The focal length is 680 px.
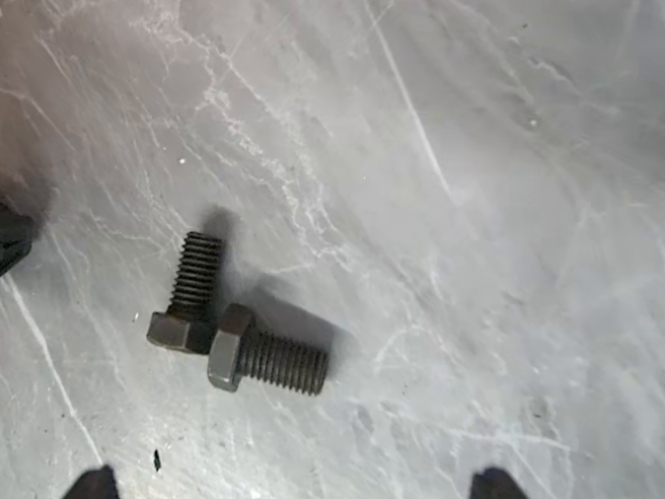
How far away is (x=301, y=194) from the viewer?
221mm

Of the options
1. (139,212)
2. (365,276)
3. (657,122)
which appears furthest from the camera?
(139,212)

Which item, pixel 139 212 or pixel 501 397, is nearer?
pixel 501 397

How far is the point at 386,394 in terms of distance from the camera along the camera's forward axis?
0.217 metres

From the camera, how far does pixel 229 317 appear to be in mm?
211

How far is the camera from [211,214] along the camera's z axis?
0.230 m

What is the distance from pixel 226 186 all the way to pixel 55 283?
0.075 metres

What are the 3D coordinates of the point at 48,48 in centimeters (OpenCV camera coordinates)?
(-10.9, -7.2, 24.5)

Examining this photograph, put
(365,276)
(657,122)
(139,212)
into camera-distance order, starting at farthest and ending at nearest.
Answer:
(139,212)
(365,276)
(657,122)

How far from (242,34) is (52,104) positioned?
0.080m

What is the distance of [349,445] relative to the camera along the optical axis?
221 millimetres

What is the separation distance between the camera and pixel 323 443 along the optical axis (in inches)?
8.78

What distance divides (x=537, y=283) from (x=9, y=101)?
0.198m

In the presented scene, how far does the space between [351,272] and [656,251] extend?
0.086 metres

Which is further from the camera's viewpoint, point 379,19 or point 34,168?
point 34,168

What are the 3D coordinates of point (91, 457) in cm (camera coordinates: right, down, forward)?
(-8.4, 6.5, 24.6)

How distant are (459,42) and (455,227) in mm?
53

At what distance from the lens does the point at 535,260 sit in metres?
0.203

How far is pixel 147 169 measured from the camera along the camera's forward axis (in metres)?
0.236

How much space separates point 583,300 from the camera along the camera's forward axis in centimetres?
20.0

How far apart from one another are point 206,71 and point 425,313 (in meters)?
0.104

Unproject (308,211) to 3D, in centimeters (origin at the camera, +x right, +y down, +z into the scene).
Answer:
(-0.8, -1.3, 22.1)
